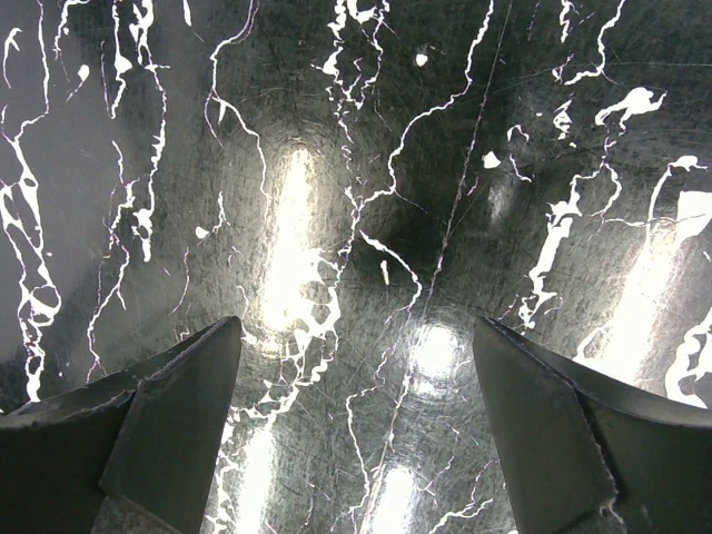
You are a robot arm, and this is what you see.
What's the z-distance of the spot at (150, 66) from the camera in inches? Around 8 inches
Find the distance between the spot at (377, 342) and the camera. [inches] Around 8 inches
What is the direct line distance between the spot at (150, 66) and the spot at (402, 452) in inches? Around 9 inches
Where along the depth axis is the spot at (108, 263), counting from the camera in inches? Around 9 inches
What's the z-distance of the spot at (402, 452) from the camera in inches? Around 9 inches
